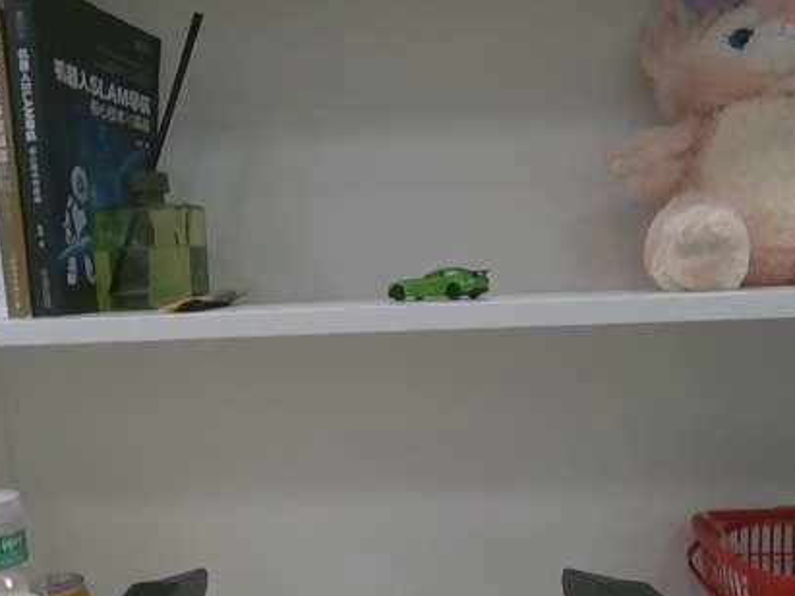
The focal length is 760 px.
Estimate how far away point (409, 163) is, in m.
0.745
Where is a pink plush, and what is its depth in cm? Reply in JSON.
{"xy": [782, 128], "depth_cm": 60.1}
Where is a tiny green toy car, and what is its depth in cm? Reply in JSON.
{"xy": [438, 283], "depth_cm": 58.7}
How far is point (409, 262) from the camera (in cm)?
76.1
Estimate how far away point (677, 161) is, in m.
0.631
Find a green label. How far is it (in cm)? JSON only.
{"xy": [0, 552], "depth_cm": 61.1}
